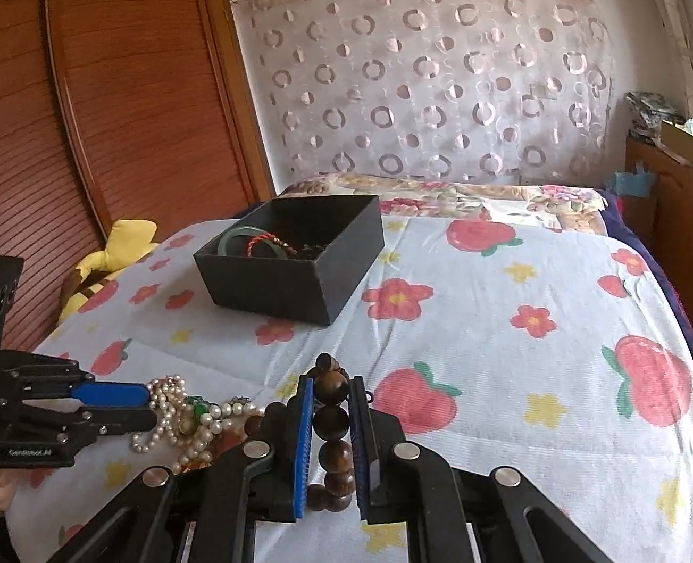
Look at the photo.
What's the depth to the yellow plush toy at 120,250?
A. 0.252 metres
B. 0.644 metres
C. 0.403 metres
B. 0.644 metres
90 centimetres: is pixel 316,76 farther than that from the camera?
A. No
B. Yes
B. Yes
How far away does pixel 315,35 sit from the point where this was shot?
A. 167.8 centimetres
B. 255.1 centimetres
A. 167.8 centimetres
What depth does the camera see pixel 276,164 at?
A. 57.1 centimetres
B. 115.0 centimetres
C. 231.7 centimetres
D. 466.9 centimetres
C. 231.7 centimetres
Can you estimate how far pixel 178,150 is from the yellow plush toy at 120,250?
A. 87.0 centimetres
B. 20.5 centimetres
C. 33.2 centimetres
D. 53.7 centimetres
D. 53.7 centimetres
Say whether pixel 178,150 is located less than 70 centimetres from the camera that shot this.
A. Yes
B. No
B. No
